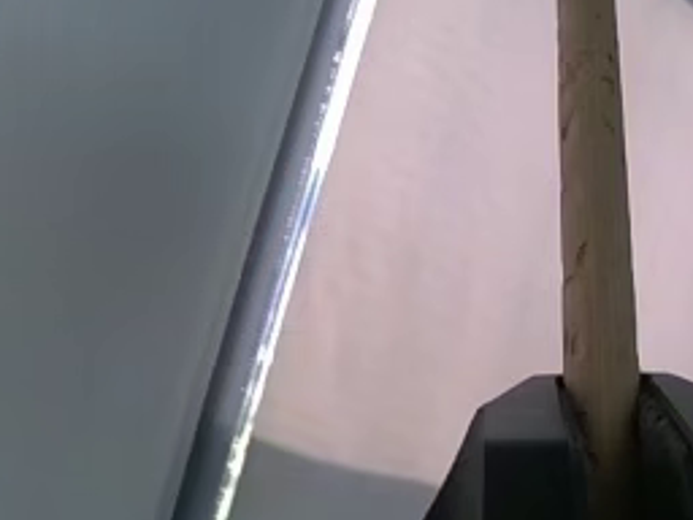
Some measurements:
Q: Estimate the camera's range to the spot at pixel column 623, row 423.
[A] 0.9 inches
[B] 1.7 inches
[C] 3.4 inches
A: C
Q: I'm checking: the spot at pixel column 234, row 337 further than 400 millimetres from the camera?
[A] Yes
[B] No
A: A
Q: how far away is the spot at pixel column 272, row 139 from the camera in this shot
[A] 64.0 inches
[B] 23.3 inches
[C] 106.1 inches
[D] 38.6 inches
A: D
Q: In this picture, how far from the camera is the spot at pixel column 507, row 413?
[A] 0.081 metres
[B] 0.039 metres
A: A
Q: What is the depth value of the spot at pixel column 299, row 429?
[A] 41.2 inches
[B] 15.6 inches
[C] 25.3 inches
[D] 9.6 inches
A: A
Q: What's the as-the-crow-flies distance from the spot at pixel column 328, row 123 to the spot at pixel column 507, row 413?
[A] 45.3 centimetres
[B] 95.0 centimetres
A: B
